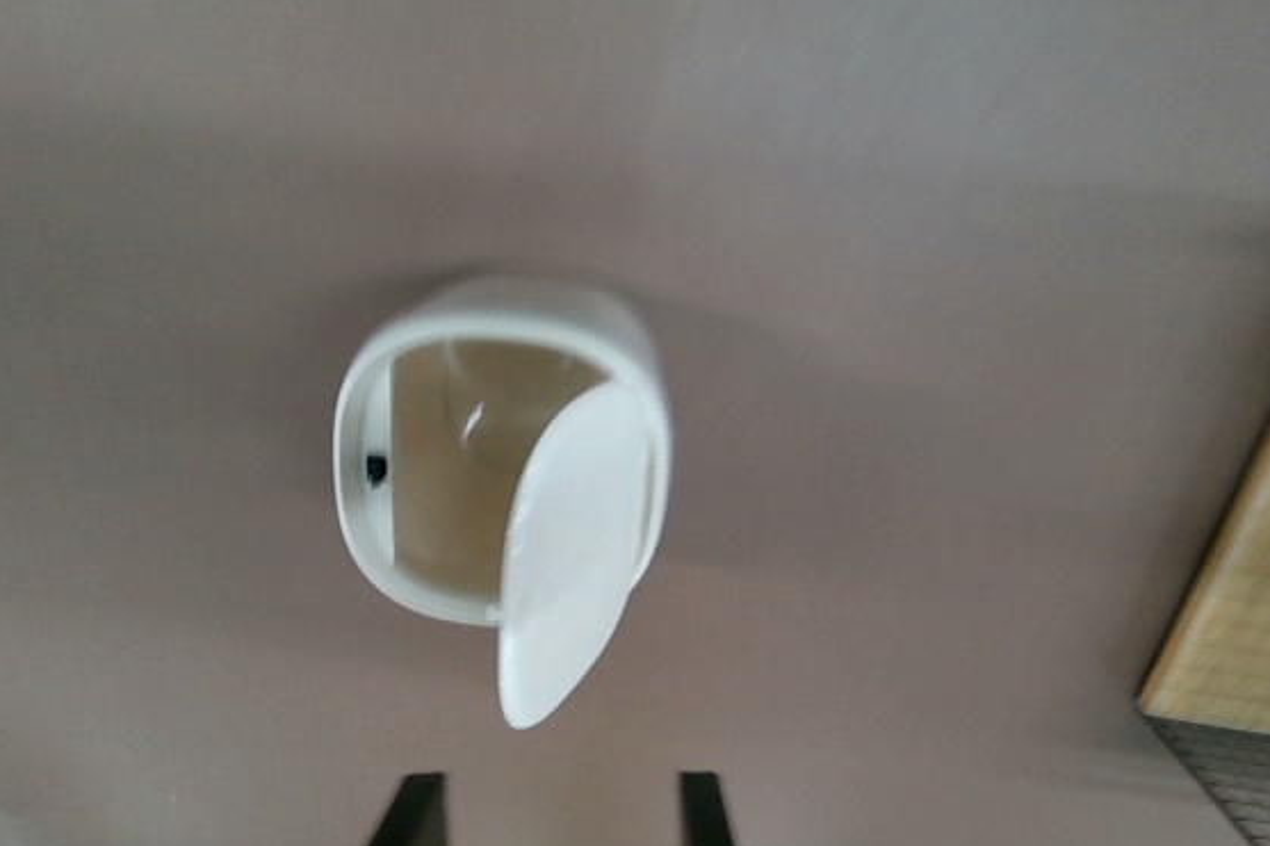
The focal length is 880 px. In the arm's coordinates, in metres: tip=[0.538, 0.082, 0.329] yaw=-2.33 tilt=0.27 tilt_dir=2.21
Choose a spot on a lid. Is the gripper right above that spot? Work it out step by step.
Lid: pixel (575, 541)
Where the gripper would land: (621, 438)
Offset right in the picture ~ -0.015 m
Offset up in the picture ~ -0.025 m
Picture right, in the arm's axes = (cos(yaw), sin(yaw)) = (cos(-2.33), sin(-2.33)) = (-0.688, -0.725)
Picture up, in the arm's axes = (-sin(yaw), cos(yaw)) = (0.725, -0.688)
Move = offset right * picture right + offset up * picture up = -0.015 * (-0.688, -0.725) + (-0.025) * (0.725, -0.688) = (-0.008, 0.028) m
Target = tip + move = (0.538, 0.082) + (-0.008, 0.028) = (0.530, 0.110) m
Length of the move = sqrt((-0.008)**2 + 0.028**2) = 0.029 m
Lined up (within 0.02 m)? 0.029 >= 0.02, so no
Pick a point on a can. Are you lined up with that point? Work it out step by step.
Can: pixel (495, 452)
Where the gripper would land: (621, 438)
Offset right in the picture ~ -0.073 m
Offset up in the picture ~ -0.049 m
Picture right, in the arm's axes = (cos(yaw), sin(yaw)) = (cos(-2.33), sin(-2.33)) = (-0.688, -0.725)
Picture up, in the arm's axes = (-sin(yaw), cos(yaw)) = (0.725, -0.688)
Move = offset right * picture right + offset up * picture up = -0.073 * (-0.688, -0.725) + (-0.049) * (0.725, -0.688) = (0.015, 0.087) m
Target = tip + move = (0.538, 0.082) + (0.015, 0.087) = (0.553, 0.169) m
Length of the move = sqrt(0.015**2 + 0.087**2) = 0.088 m
Lined up (within 0.02 m)? 0.088 >= 0.02, so no
